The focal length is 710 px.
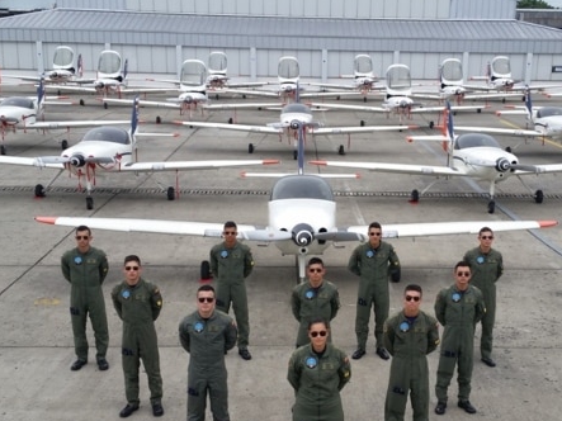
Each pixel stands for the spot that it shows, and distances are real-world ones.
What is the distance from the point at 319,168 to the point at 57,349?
1377 cm

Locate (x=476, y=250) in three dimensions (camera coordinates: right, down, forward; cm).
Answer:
(258, 53, 921)

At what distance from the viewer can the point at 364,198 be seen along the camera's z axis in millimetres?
19092

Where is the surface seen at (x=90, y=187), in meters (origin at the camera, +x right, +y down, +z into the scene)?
(-4.69, -0.57, 18.10)

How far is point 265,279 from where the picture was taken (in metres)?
12.7

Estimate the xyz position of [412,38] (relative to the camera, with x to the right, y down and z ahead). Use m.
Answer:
(10.08, -13.10, 54.08)

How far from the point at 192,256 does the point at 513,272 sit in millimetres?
6141

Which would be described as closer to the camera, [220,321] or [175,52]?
[220,321]

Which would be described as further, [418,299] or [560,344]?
[560,344]

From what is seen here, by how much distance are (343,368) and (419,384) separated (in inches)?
43.5

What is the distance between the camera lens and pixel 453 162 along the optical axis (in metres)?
18.6

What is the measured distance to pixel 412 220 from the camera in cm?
1657

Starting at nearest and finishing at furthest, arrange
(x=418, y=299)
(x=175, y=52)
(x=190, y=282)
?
1. (x=418, y=299)
2. (x=190, y=282)
3. (x=175, y=52)

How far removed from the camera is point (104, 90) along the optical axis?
139 ft

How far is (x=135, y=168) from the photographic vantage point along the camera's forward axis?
18333mm

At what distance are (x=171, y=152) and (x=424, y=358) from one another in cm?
2046

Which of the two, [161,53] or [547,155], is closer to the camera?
[547,155]

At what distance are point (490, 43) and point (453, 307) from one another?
167ft

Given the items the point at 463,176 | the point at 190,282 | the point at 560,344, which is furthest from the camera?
the point at 463,176

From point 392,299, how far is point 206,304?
5356 millimetres

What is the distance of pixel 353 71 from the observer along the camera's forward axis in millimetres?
54038

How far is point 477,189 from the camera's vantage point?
2033cm

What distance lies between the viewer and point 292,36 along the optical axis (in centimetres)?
5464
